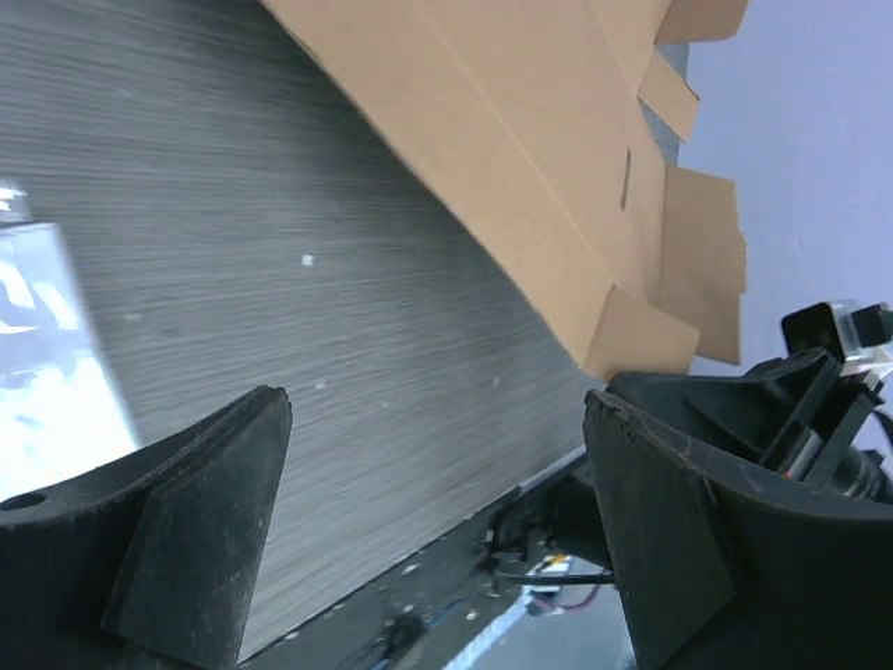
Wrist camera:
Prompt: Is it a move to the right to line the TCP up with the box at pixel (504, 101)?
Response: yep

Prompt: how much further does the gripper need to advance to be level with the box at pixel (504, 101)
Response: 0.160 m

